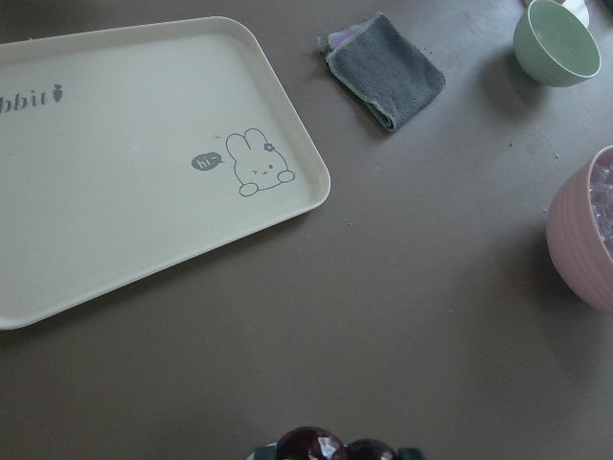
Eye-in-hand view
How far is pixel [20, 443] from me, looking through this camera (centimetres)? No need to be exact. 28
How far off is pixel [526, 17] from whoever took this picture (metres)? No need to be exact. 0.59
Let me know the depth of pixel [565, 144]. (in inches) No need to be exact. 24
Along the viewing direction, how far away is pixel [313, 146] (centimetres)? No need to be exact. 44
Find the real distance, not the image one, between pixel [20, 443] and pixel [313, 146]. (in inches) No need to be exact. 13
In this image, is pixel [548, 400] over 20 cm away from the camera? yes
